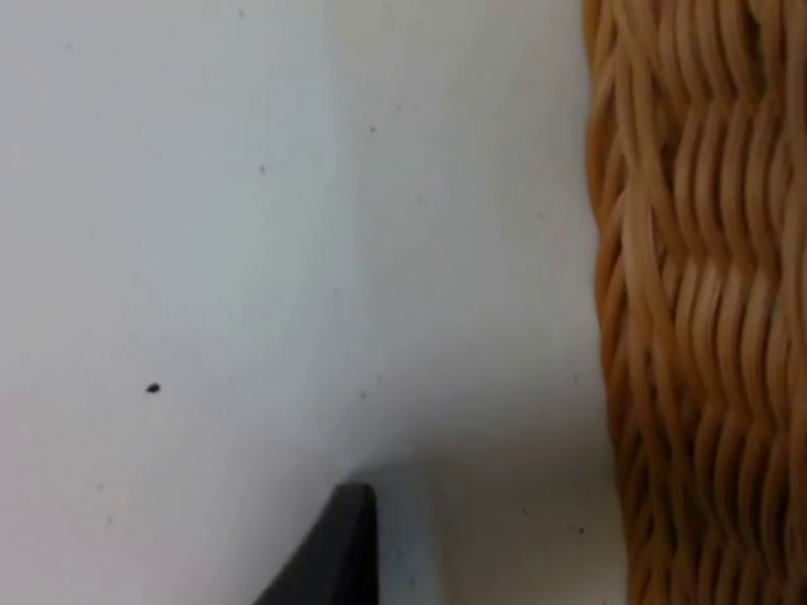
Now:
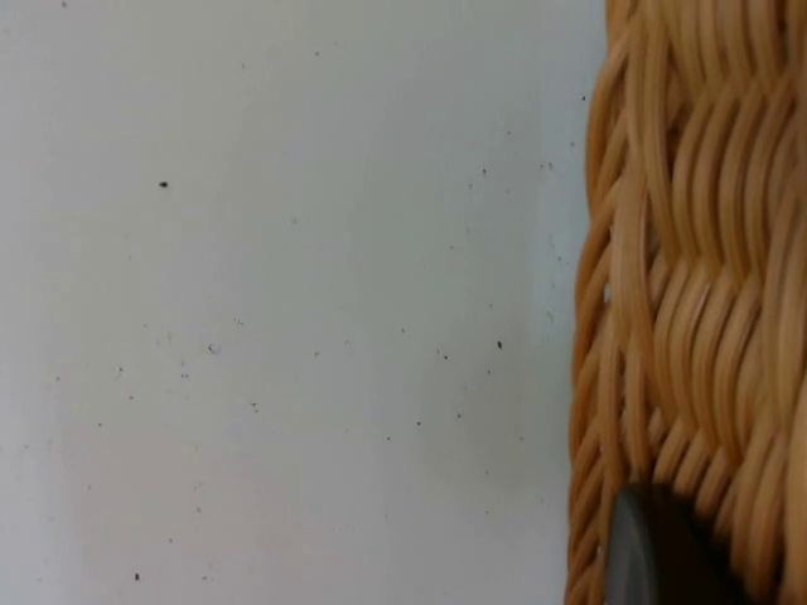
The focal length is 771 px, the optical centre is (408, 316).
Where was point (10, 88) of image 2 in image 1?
out of view
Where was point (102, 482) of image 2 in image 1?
out of view
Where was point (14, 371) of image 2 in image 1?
out of view
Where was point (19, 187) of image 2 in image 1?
out of view
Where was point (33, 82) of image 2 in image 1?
out of view
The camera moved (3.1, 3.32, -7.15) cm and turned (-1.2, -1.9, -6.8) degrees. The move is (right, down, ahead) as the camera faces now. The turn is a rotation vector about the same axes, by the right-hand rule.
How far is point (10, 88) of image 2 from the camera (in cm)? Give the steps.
Same point in image 1: out of view, so can't triangulate
Depth ≈ 16.8 cm
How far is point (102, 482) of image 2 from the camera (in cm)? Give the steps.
Same point in image 1: out of view, so can't triangulate
Depth ≈ 19.7 cm
